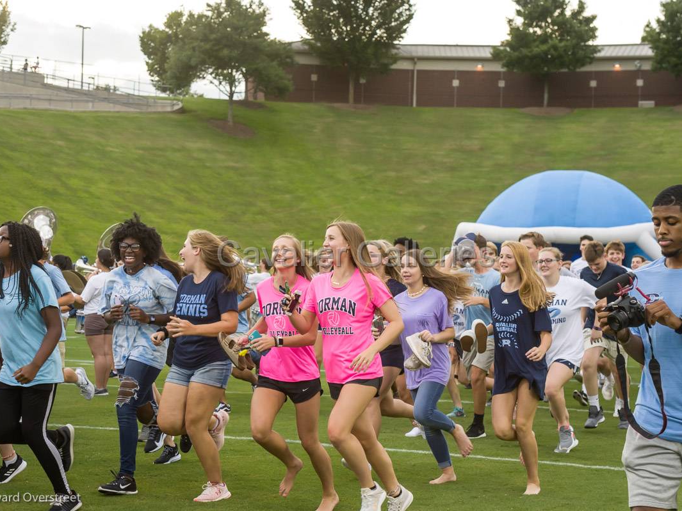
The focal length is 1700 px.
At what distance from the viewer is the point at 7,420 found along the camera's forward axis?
12.1 m

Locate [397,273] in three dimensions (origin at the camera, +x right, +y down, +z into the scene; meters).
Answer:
(0.62, 0.20, 18.50)

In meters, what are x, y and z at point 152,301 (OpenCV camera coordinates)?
(-1.65, 0.40, 14.91)

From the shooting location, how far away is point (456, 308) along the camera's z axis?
22.2m

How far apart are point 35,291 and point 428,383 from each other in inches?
180

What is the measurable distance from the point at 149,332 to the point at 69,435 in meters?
1.77

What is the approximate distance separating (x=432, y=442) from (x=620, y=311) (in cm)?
758

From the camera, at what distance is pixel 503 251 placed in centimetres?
1541

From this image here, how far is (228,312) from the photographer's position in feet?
44.8

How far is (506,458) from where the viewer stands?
17.4m

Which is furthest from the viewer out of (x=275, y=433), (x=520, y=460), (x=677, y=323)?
(x=520, y=460)

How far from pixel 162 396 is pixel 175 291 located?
1.75 metres

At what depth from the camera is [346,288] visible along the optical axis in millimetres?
12688

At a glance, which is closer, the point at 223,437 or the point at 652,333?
the point at 652,333

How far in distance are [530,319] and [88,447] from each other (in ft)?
16.7

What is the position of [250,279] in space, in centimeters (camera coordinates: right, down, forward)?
(-148, 40, 2764)

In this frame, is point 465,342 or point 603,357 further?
point 603,357

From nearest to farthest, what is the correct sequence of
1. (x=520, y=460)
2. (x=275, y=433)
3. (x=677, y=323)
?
(x=677, y=323) < (x=275, y=433) < (x=520, y=460)

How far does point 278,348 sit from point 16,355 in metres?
2.18

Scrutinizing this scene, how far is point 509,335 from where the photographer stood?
49.3ft

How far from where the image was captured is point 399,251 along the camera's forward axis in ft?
65.3

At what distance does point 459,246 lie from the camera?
954 inches
